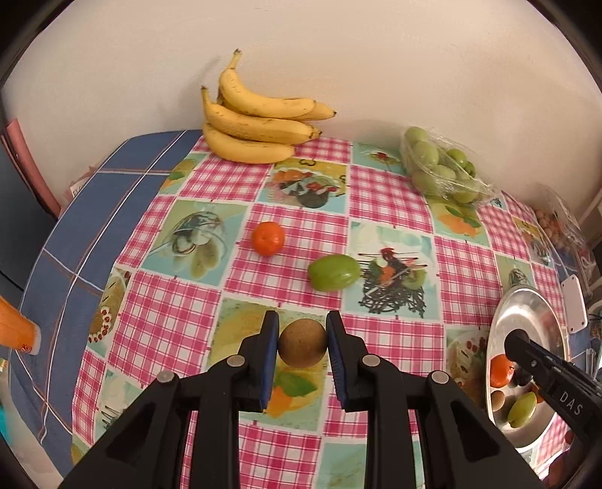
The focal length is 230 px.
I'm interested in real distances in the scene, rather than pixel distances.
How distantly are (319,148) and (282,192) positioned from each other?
0.142 m

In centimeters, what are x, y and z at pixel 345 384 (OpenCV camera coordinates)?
(1.5, 4.2, 6.9)

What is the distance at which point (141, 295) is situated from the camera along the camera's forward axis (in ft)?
0.733

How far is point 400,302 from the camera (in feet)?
0.768

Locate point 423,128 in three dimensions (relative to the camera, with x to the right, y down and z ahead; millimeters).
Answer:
(233, -247, 342)

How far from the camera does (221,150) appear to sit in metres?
0.331

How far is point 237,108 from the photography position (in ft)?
0.974

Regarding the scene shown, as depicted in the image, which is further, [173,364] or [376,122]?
[376,122]

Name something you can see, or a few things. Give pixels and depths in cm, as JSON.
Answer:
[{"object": "round brown fruit", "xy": [302, 347], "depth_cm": 10.0}, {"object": "table", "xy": [395, 195], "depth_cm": 32.0}]

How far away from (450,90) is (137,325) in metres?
0.590

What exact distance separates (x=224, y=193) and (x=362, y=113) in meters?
0.283

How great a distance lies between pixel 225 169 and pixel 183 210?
0.103 metres

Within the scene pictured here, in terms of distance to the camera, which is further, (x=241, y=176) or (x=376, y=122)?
(x=376, y=122)

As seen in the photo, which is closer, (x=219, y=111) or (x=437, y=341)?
(x=437, y=341)

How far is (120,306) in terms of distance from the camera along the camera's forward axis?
21.4 cm

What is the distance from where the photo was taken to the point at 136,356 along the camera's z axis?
0.187 meters

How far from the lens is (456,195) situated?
1.037 ft

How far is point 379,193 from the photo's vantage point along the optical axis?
320 mm
